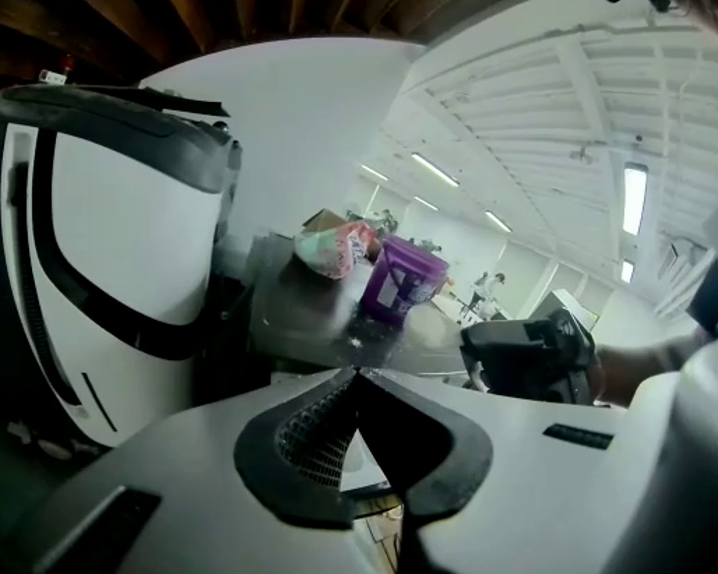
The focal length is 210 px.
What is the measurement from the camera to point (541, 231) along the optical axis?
3634 mm

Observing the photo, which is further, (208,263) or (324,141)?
(324,141)

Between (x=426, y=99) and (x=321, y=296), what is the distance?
8.554 feet

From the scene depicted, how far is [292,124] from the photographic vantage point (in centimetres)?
111.0

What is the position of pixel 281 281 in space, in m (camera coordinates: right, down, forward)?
(-0.152, -0.009, 0.400)

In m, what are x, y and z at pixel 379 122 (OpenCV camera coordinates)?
(0.162, -1.247, 1.321)

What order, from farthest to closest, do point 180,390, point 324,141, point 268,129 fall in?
1. point 324,141
2. point 268,129
3. point 180,390

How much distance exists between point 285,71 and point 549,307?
5.582ft

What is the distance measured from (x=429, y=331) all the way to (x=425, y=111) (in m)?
2.569

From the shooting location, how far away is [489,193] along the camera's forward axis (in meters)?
3.388

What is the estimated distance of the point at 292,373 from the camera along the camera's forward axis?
0.277 metres

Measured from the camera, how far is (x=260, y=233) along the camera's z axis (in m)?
1.104

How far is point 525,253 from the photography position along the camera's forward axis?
178.36 inches

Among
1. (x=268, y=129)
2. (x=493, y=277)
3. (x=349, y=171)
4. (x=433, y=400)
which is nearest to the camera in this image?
(x=433, y=400)

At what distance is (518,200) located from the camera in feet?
9.800

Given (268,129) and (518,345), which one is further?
(268,129)

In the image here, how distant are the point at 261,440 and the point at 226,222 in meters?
1.434

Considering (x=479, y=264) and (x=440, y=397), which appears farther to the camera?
(x=479, y=264)

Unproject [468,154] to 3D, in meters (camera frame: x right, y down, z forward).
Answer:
(1.636, -1.915, 2.546)

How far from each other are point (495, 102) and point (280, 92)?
6.495 ft

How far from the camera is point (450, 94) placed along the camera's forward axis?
1.609 m

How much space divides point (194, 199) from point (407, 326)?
0.495 metres

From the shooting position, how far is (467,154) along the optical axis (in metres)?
2.562
